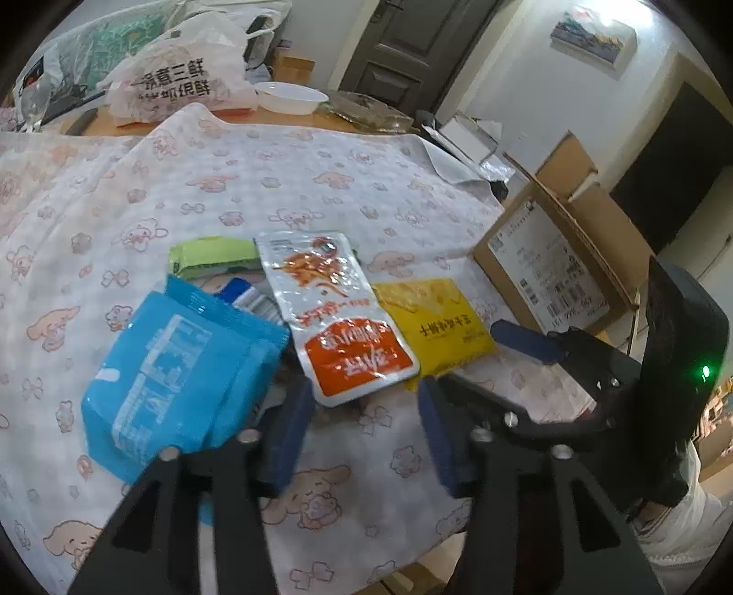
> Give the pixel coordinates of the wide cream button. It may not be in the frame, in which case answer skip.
skip
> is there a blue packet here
yes
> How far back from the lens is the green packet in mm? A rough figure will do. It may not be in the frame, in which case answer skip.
approx. 156 mm
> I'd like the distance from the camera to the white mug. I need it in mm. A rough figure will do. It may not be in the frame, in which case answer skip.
skip
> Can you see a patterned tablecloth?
yes
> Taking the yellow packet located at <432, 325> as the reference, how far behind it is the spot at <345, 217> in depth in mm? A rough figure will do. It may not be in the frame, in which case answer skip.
approx. 65 mm
